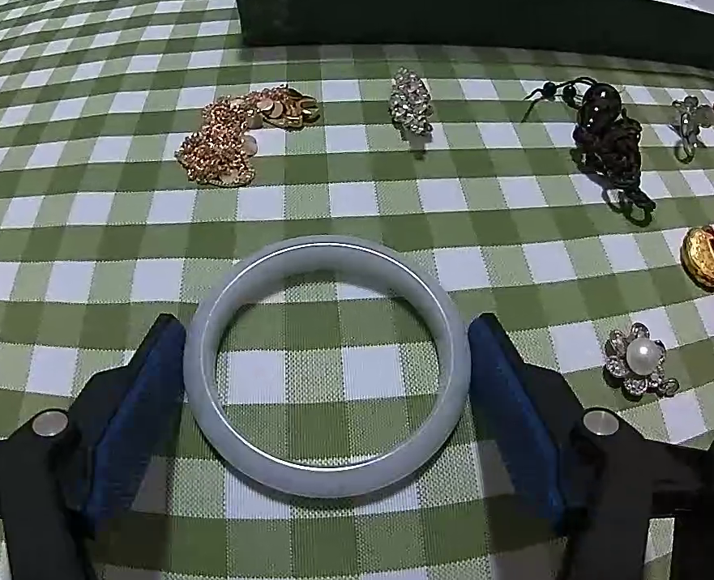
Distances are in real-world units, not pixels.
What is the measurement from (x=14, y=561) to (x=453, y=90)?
7.90 inches

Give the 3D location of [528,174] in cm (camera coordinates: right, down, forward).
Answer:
(6.0, -3.8, 16.4)

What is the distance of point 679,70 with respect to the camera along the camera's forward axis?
0.214 m

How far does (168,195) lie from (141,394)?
0.084 metres

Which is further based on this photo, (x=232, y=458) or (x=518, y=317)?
(x=518, y=317)

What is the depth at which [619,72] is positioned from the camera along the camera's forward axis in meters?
0.206

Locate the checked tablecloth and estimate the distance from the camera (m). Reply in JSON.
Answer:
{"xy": [5, 130], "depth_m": 0.164}

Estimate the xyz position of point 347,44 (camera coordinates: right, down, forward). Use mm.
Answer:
(-4, -107, 202)

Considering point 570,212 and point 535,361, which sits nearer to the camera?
point 535,361

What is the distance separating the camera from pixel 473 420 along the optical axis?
0.390 ft

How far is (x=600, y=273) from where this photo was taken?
143 mm

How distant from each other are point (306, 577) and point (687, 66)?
29.7 cm

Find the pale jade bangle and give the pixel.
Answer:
[327, 367]

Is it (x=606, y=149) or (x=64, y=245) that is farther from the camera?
(x=606, y=149)

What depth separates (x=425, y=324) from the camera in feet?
0.434

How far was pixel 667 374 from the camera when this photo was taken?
0.125 meters

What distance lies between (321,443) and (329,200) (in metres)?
0.075

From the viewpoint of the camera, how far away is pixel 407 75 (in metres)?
0.178

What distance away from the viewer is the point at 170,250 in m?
0.140
